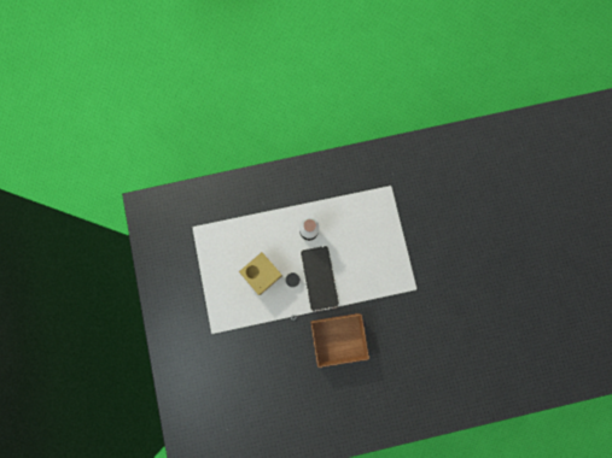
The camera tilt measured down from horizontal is 82°.
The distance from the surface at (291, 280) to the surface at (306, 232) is 140 mm.
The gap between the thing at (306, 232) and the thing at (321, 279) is 17 mm.
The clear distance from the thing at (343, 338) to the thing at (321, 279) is 22 mm.
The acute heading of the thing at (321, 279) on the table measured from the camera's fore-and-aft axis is 15°.
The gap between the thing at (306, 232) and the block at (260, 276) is 99 mm.
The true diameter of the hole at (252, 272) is 33 mm.
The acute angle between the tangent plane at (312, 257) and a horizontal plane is 0°.
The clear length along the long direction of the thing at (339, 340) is 119 mm.
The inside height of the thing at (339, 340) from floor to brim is 61 mm.
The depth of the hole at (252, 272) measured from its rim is 25 mm.
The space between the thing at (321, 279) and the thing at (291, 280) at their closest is 10 mm.
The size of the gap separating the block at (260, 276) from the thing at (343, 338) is 132 mm.
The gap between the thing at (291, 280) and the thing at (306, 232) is 87 mm.
